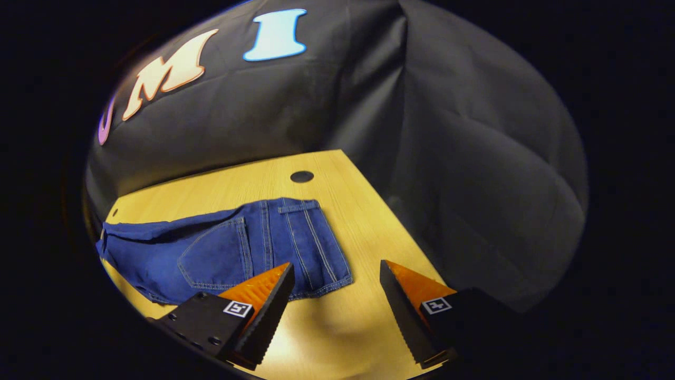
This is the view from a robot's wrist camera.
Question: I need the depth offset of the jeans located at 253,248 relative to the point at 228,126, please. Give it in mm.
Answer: around -147 mm

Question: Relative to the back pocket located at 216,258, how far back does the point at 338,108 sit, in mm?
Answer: around 269 mm

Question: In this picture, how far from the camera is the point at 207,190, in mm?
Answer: around 322 mm

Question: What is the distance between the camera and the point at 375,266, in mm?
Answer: around 189 mm

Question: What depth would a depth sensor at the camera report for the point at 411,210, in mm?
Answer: around 641 mm

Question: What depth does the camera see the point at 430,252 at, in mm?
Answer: around 574 mm

